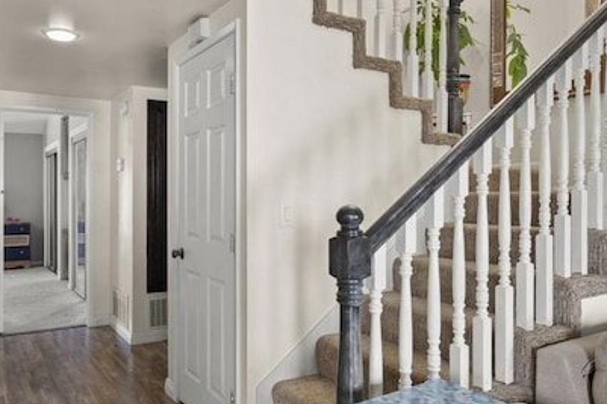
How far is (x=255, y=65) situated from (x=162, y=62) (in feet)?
5.21

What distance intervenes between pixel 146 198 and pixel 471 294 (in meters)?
3.06

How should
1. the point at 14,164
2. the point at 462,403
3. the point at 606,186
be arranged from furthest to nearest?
the point at 14,164
the point at 606,186
the point at 462,403

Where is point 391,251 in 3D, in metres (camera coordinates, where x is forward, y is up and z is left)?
(2.91, -0.28, -0.48)

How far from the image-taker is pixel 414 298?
8.57ft

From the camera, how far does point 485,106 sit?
412 centimetres

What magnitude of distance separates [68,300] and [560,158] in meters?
5.82

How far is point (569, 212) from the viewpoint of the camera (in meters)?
2.31

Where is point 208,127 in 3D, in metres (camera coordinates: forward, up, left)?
(2.84, 0.41, 0.53)

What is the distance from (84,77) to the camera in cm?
418

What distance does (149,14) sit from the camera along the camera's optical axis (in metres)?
2.81

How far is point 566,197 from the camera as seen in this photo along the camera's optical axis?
211cm

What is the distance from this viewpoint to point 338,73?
9.07 feet

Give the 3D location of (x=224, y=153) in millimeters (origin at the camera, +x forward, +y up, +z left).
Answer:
(2679, 250, 409)

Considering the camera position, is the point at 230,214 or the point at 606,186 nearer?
the point at 606,186

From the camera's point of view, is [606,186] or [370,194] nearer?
[606,186]

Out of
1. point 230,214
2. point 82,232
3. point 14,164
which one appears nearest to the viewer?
point 230,214

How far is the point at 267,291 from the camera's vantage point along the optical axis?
254 cm

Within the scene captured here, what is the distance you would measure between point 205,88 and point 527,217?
180cm

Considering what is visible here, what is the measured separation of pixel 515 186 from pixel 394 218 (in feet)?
5.84

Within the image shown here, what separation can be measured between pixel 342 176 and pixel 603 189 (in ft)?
3.86

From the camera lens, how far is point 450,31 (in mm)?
3082

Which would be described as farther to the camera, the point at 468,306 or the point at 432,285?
the point at 468,306
